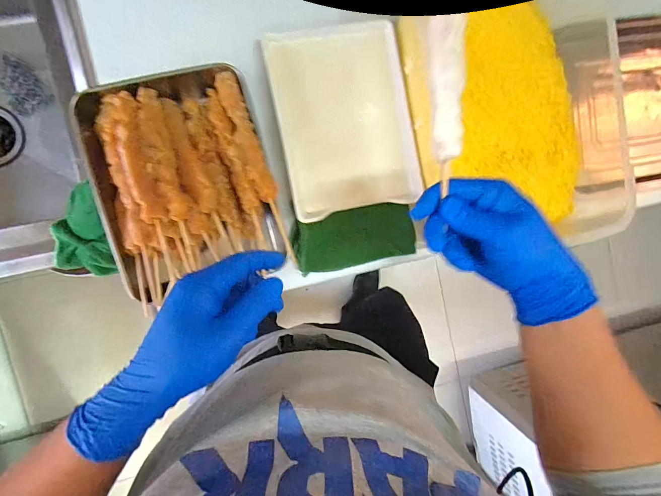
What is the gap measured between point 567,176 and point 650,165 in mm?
258

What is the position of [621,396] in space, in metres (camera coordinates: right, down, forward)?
(0.229, 0.117, 0.269)

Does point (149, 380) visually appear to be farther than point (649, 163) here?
No

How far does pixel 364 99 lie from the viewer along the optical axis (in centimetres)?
45.9

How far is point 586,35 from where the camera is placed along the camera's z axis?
1.623 ft

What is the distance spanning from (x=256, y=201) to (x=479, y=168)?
293mm

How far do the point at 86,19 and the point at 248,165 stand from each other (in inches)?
11.17

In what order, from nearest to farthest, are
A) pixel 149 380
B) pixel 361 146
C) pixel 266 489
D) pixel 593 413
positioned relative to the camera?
1. pixel 266 489
2. pixel 149 380
3. pixel 593 413
4. pixel 361 146

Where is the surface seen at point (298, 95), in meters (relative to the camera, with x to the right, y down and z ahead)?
(-0.042, -0.197, 0.442)

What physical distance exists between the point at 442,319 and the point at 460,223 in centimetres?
134.7

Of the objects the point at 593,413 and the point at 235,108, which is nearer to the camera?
the point at 593,413

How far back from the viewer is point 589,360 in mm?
281

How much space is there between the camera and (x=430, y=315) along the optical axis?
5.064 feet

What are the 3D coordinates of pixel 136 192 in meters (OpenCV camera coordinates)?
(-0.203, -0.058, 0.357)

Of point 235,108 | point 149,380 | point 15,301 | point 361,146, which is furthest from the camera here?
point 15,301

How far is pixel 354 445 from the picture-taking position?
0.793 feet

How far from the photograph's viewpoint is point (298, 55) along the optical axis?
0.447 metres

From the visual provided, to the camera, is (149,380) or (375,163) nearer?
(149,380)

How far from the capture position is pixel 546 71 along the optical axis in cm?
46.3

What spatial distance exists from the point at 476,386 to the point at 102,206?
1.558 m

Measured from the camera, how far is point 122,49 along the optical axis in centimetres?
44.8

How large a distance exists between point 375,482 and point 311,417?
6.0 cm

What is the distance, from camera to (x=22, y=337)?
1327 mm
